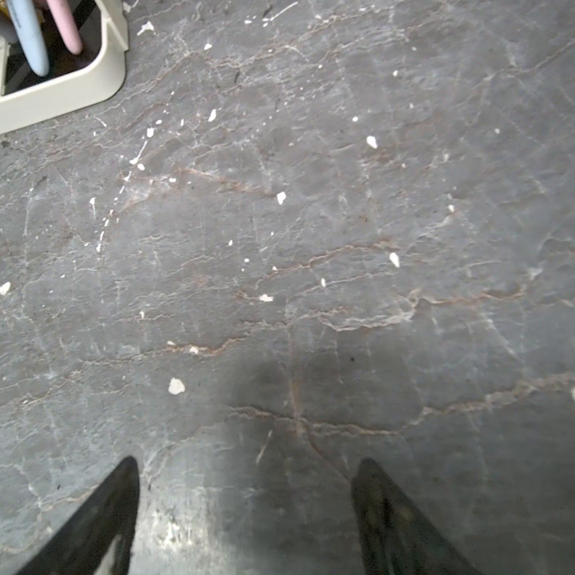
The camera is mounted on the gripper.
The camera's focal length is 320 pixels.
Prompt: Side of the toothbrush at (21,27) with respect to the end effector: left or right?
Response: Left

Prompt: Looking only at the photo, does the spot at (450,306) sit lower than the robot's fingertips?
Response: No

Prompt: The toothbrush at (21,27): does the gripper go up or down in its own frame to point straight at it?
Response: Up

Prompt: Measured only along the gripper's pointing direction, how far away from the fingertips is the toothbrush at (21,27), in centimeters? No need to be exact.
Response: 14 centimeters

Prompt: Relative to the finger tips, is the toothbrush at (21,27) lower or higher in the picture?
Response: Higher

